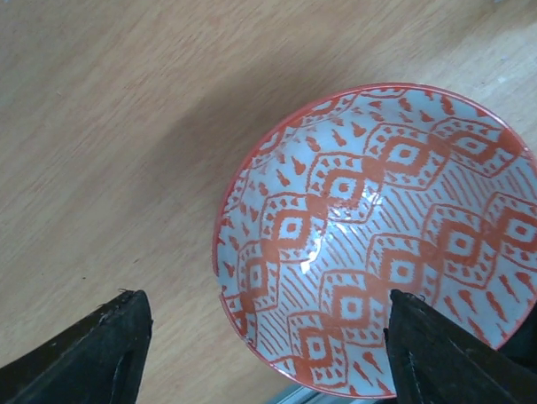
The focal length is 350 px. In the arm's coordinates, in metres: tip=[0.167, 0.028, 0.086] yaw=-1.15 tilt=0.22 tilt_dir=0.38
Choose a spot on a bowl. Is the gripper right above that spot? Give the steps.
Bowl: at (386, 186)
Where the gripper would land: (267, 231)
Offset right in the picture: about 0.055 m
Offset up in the picture: about 0.019 m
Picture right, in the arm's axes = (cos(yaw), sin(yaw)) = (cos(-1.15), sin(-1.15)) = (0.408, -0.913)
Picture up, in the arm's axes = (-sin(yaw), cos(yaw)) = (0.913, 0.408)
Move = offset right * picture right + offset up * picture up = 0.055 * (0.408, -0.913) + 0.019 * (0.913, 0.408) = (0.040, -0.042) m
Target = tip + move = (0.167, 0.028) + (0.040, -0.042) = (0.207, -0.014) m
Length of the move = sqrt(0.040^2 + (-0.042)^2) = 0.058 m
Lined up (within 0.02 m)? 0.058 >= 0.02, so no
